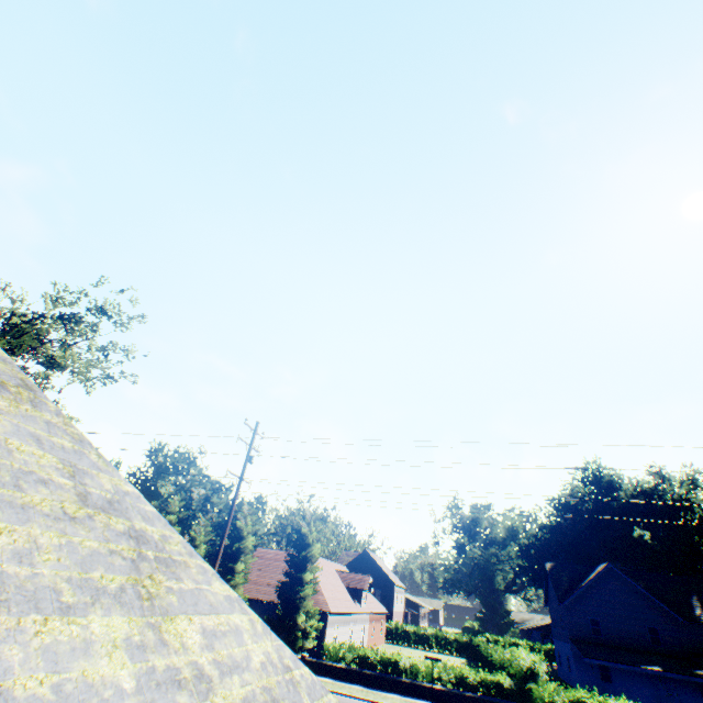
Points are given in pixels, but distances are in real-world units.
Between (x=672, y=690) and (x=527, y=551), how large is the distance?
27694mm

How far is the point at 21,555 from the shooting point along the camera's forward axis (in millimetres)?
2357

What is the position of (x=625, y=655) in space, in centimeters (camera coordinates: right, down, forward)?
(2539, 2814, 3256)

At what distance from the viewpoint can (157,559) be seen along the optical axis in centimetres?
353

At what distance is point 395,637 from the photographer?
4888cm

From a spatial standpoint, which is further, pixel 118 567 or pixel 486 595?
pixel 486 595

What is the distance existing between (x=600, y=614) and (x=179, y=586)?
4968 centimetres

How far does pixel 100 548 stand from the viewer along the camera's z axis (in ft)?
9.85

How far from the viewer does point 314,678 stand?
4250 mm

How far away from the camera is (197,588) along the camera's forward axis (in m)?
3.71

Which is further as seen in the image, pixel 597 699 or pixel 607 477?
pixel 607 477

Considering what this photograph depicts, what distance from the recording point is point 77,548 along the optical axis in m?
2.79

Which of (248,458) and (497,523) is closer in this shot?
(248,458)

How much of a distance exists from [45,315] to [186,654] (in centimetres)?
2628

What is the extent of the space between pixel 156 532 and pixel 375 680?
90.9 feet

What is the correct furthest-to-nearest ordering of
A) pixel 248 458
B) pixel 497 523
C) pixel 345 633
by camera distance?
pixel 497 523 > pixel 345 633 > pixel 248 458

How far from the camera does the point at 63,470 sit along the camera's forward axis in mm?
3396

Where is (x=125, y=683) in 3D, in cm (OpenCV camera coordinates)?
(-145, 214, 226)

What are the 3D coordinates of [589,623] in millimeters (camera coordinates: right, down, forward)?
(24547, 28061, 36281)

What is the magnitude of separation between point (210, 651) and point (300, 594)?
101ft

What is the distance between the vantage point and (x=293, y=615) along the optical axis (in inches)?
1075

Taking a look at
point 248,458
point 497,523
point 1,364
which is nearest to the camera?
point 1,364

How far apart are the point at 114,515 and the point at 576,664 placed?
1952 inches
